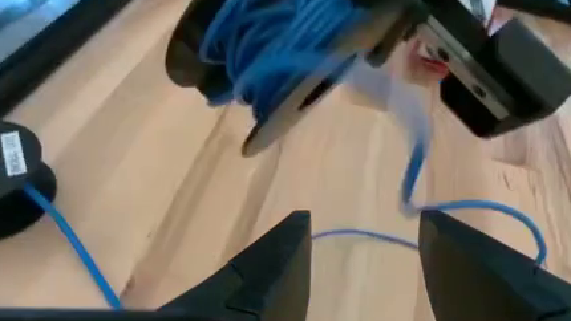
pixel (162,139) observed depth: 32.5 cm.
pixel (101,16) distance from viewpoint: 41.5 cm.
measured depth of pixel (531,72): 13.8 cm.
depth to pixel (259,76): 11.3 cm.
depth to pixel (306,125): 35.2 cm.
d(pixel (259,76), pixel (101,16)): 36.3 cm.
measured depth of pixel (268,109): 11.8 cm.
